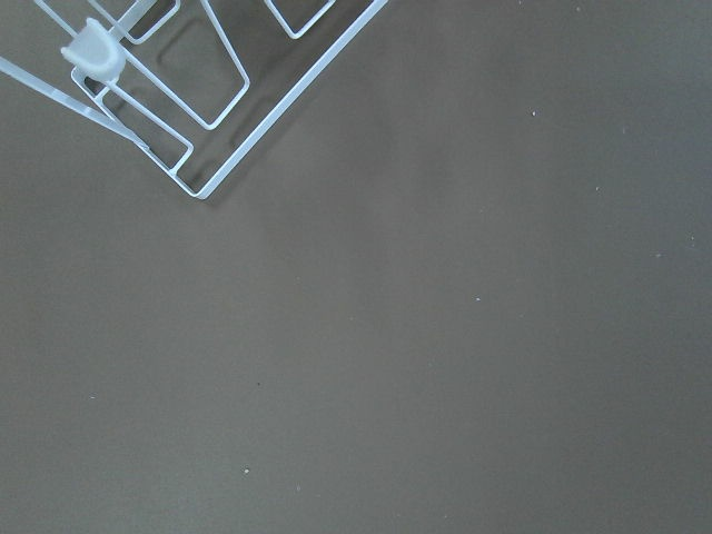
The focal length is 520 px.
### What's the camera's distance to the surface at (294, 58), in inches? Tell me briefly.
Measured from the camera, the surface at (294, 58) is 14.3 inches away.

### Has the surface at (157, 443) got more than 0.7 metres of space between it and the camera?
no

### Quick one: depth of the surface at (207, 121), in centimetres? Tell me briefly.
The depth of the surface at (207, 121) is 36.8 centimetres.

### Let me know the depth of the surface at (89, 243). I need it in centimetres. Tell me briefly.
From where the picture was taken, the surface at (89, 243) is about 37.5 centimetres away.

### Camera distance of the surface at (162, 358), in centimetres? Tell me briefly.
Along the camera's viewing axis, the surface at (162, 358) is 36.9 centimetres out.

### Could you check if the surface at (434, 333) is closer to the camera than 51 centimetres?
yes

